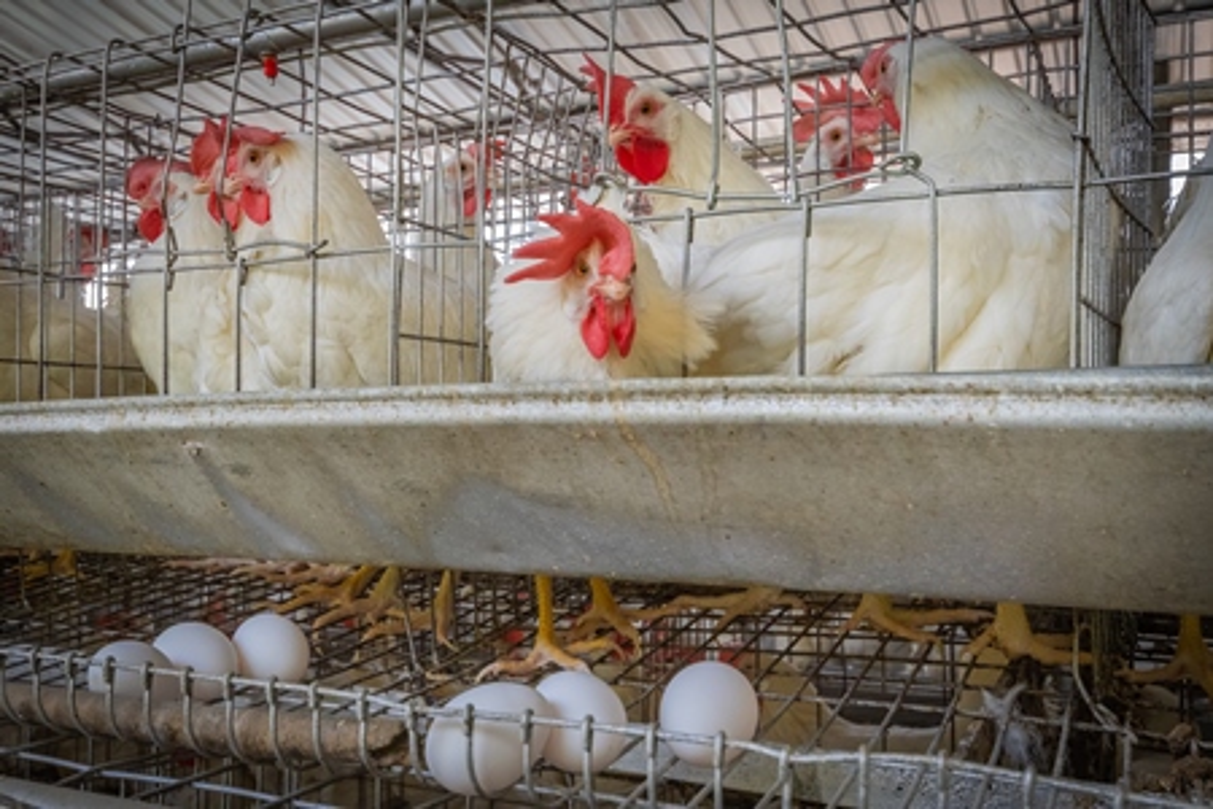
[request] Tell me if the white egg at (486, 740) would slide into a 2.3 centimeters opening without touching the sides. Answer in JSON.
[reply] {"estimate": false}
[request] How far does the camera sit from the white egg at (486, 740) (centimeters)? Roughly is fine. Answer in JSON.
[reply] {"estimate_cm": 51}
